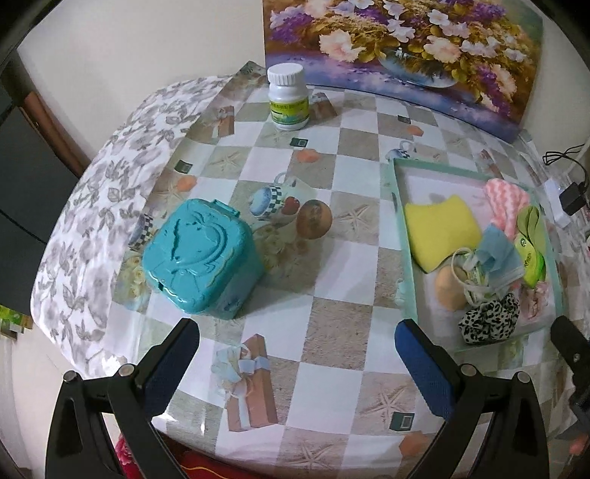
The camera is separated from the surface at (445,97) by 34.8cm.
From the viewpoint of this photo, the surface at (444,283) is 21.0cm away.
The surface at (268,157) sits 32.2cm from the camera.
